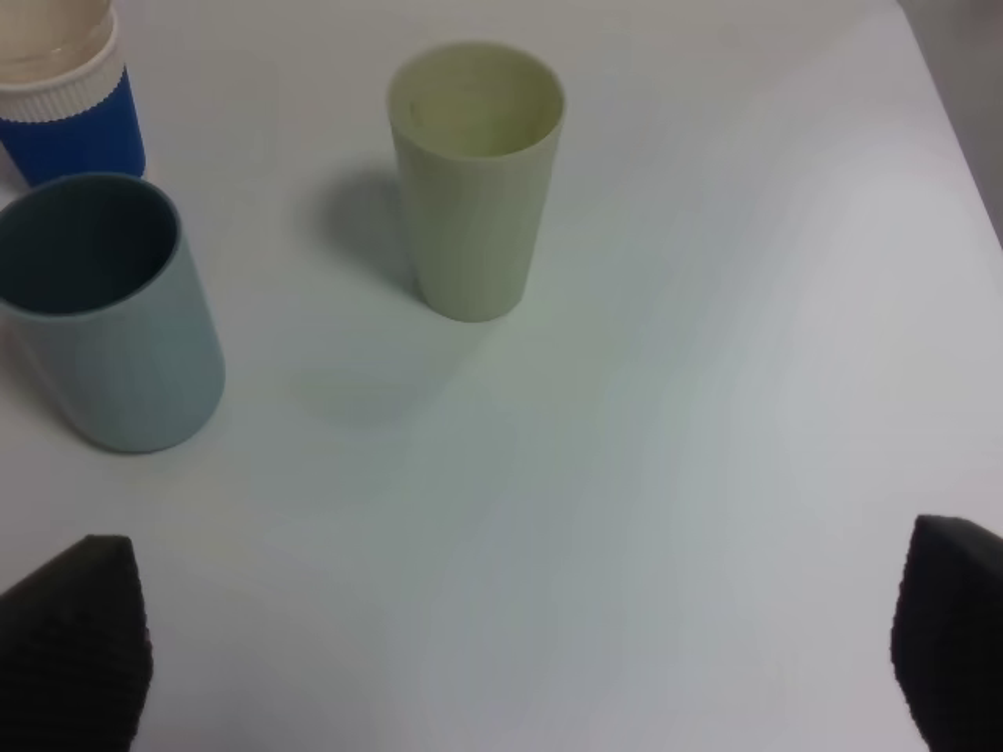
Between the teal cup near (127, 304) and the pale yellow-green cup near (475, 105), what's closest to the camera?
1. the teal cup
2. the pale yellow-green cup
1.
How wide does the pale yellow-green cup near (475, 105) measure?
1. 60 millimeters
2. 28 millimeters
1.
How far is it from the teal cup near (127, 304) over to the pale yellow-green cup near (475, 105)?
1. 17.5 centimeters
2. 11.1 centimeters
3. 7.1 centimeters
1.
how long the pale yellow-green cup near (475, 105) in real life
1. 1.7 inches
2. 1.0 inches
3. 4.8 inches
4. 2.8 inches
3.
